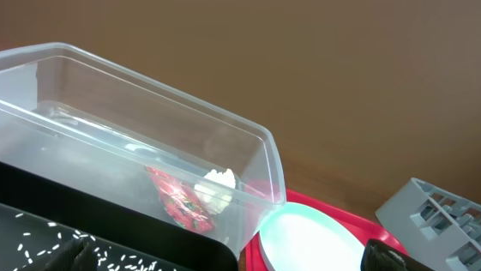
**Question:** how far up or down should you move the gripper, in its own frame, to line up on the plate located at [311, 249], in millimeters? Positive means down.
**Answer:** 213

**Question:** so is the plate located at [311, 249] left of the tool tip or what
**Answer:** No

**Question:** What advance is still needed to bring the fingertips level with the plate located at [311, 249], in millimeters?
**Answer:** 215

